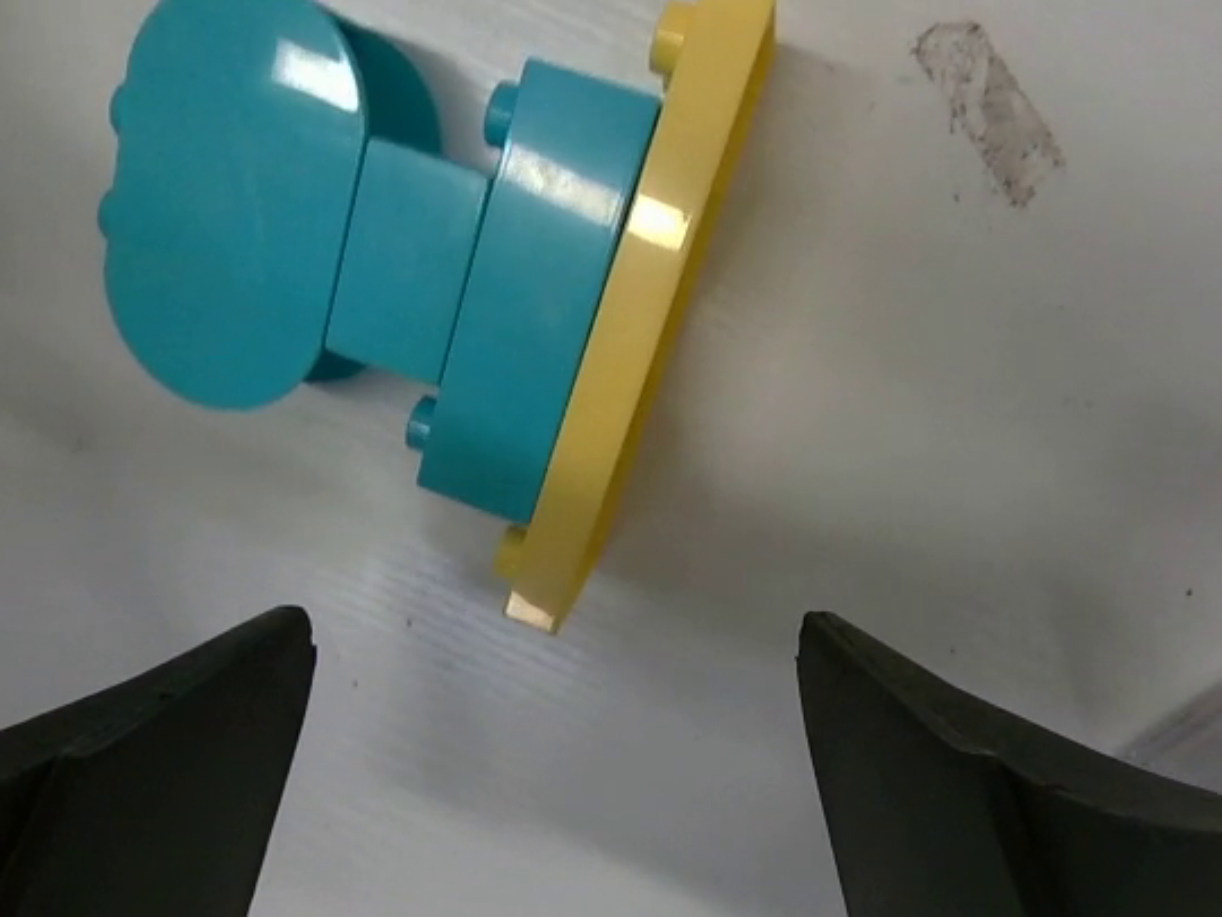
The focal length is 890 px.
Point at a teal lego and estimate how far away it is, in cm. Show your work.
Location: (297, 238)
Endpoints: (117, 161), (593, 312)
Span in pixels = √((593 - 117)² + (312 - 161)²) = 499 px
Real span ≈ 7.6 cm
Depth = focal length · real span / span in pixels = 890 · 7.6 / 499 = 13.6 cm
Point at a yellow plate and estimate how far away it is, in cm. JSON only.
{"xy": [713, 46], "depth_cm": 11.4}
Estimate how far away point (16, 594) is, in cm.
19.8
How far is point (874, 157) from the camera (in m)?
0.141
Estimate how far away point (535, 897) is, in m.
0.194
